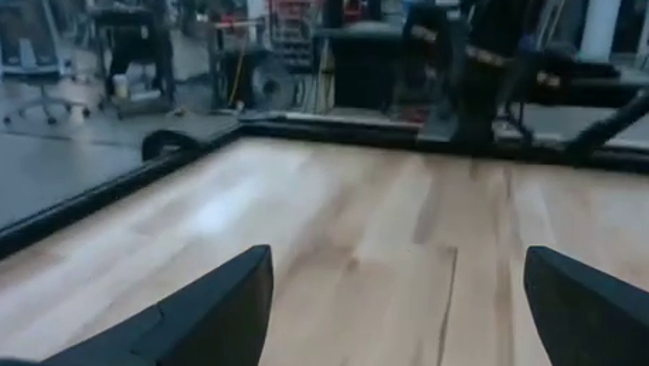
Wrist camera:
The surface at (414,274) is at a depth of 40.4 centimetres.
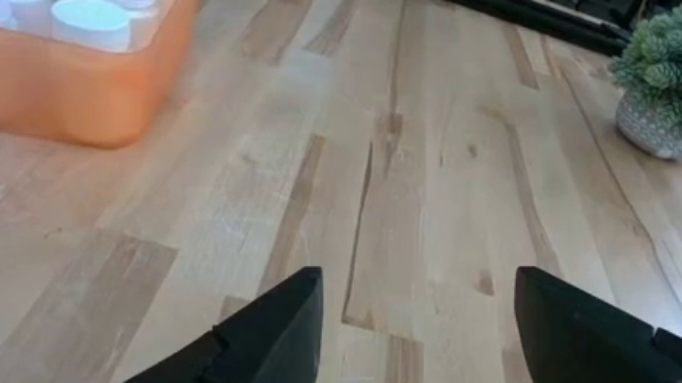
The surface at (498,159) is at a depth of 41.7 centimetres.
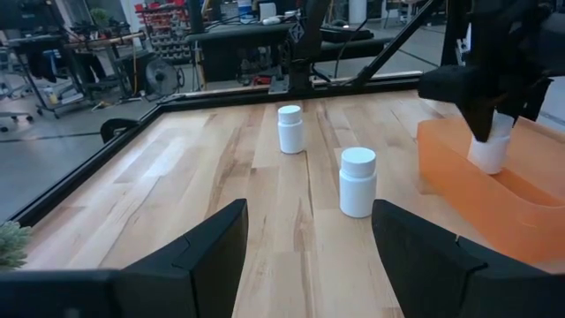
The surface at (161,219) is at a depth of 35.8 centimetres.
